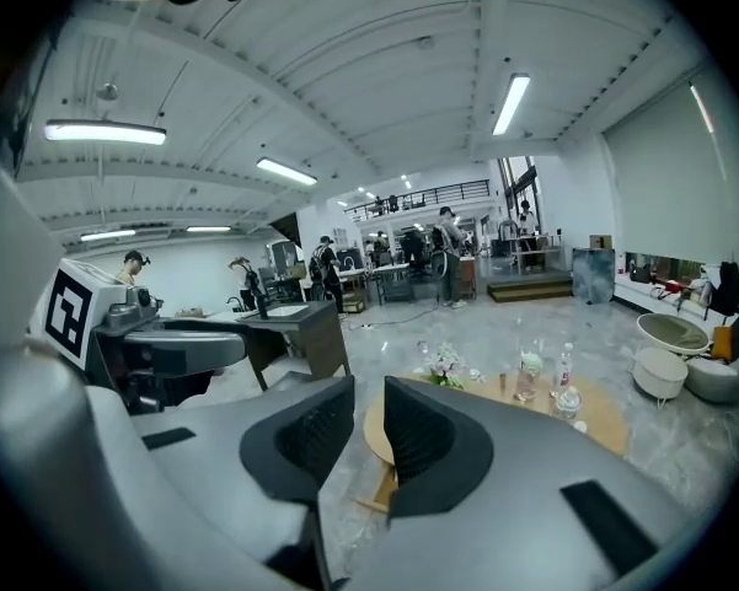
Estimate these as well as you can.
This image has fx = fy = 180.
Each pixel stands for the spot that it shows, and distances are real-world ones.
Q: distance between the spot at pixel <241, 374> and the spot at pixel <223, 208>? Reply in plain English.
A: The distance separating the spot at pixel <241, 374> and the spot at pixel <223, 208> is roughly 389.5 cm.
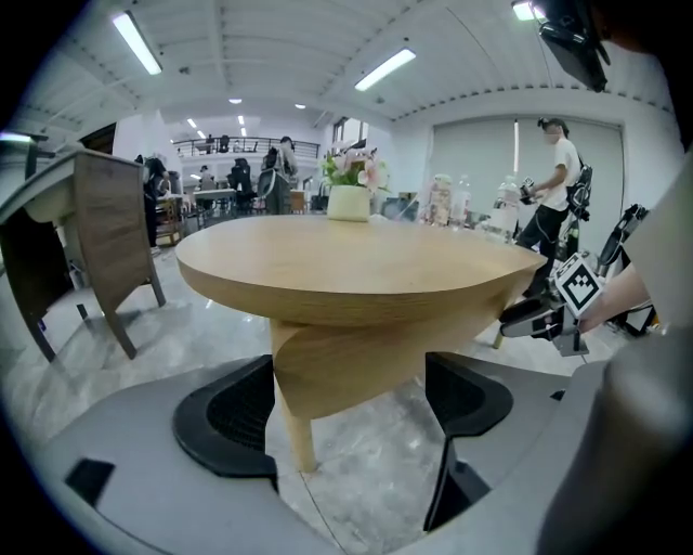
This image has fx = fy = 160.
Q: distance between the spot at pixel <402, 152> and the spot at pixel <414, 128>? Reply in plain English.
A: The distance separating the spot at pixel <402, 152> and the spot at pixel <414, 128> is roughly 61.1 cm.
